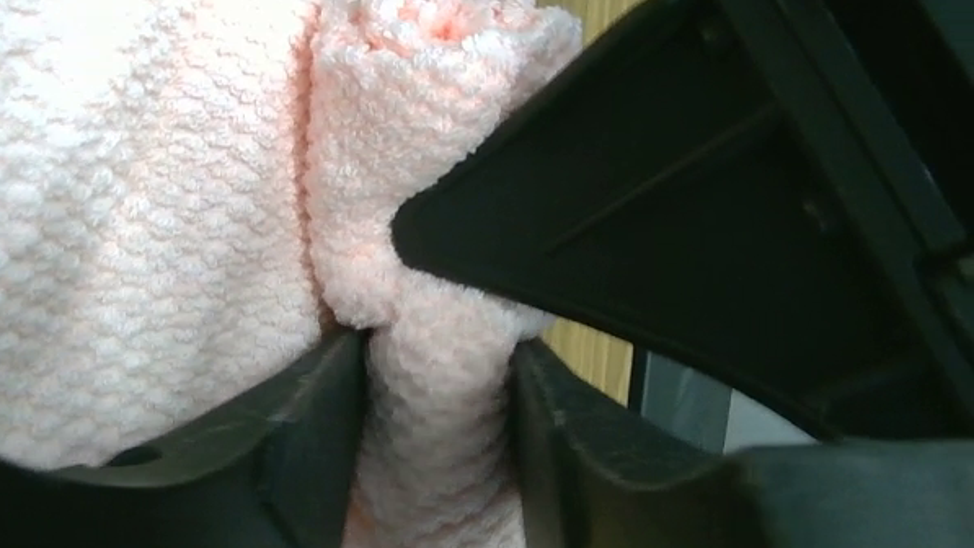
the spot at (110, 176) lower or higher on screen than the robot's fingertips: higher
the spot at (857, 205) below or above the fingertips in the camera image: above
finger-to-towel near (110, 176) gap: 7.6 cm
